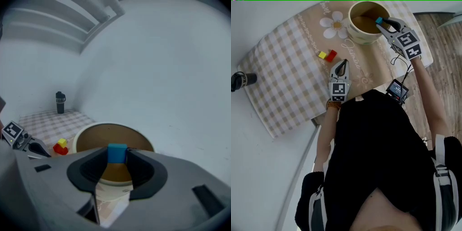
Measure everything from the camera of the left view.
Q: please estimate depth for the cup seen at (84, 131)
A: 16.2 cm
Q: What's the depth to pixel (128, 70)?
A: 38.6 cm
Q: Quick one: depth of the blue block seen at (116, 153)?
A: 11.2 cm
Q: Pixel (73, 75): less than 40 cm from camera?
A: No
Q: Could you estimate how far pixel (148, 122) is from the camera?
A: 38.3 cm
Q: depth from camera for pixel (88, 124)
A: 52.9 cm
